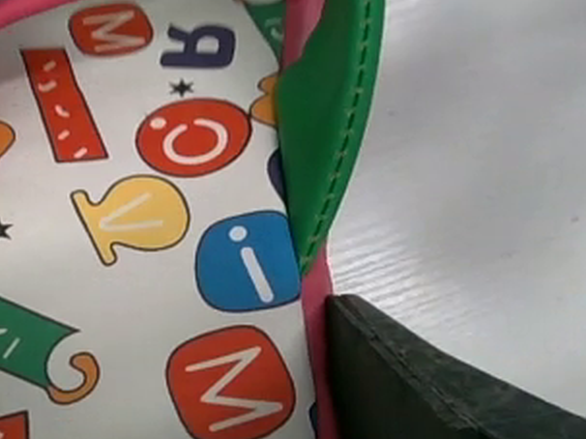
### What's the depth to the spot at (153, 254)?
134 mm or so.

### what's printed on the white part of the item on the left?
colorful cartoon letters and shapes

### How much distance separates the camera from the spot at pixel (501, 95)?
It's roughly 306 mm from the lens.

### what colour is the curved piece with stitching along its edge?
green

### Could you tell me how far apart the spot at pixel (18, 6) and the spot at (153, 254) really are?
I'd say 49 mm.

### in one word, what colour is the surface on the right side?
white

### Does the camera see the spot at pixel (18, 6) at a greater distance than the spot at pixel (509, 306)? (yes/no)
no

